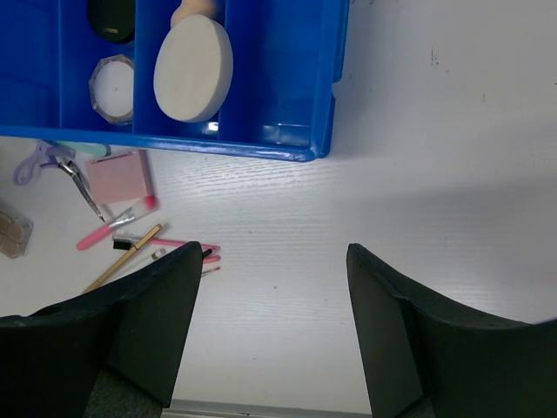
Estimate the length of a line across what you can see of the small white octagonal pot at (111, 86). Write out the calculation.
Real size ≈ 6.5 cm
Edge pixels: (111, 56), (111, 123)
Size in the image = 123 - 56 = 67 px
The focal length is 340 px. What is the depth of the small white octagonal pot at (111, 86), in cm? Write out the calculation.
Distance = focal length × real size / size in the image = 340 × 6.5 / 67 = 33.0 cm
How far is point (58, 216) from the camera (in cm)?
41.1
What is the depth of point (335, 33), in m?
0.231
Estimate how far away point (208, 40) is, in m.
0.266
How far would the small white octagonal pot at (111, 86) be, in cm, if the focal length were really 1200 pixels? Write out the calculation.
Distance = focal length × real size / size in the image = 1200 × 6.5 / 67 = 116.4 cm
